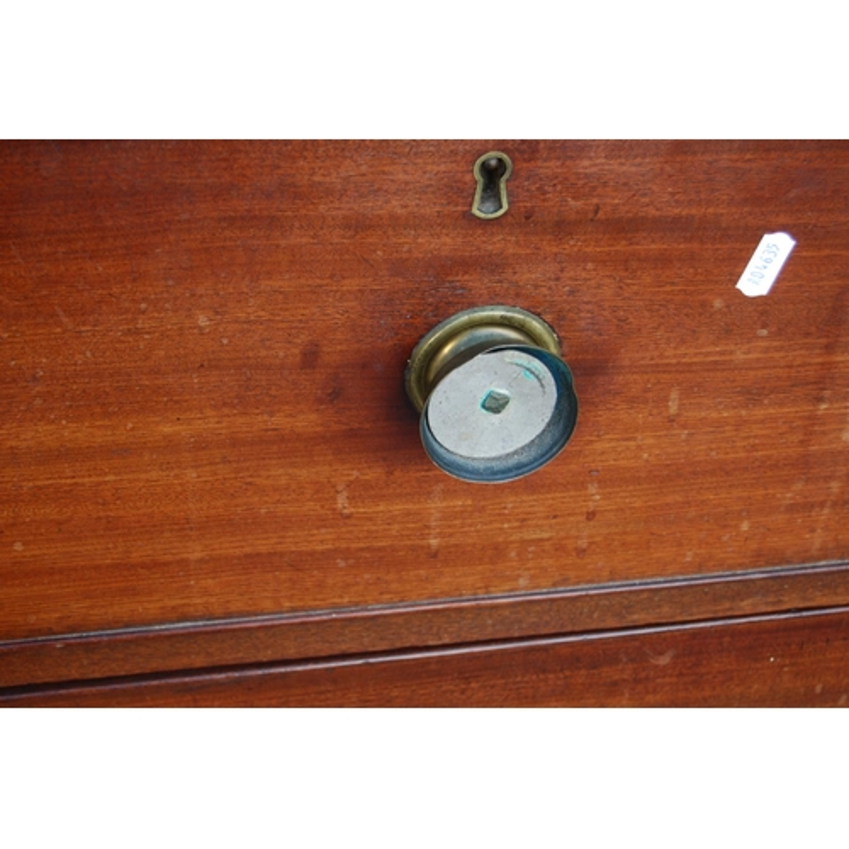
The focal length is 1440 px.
- In the real world, how long is the white paper label?
- Approximately 2cm
- Tell me the distance from the viewpoint to the tarnished brass ring.
- Approximately 43cm
- Figure out the length of the keyhole.
- Approximately 2cm
- How wide should I open the fingers to get around the round metal knob at pixel (491, 394)?
- Approximately 5cm
- How long is the tarnished brass ring physically?
- Approximately 5cm
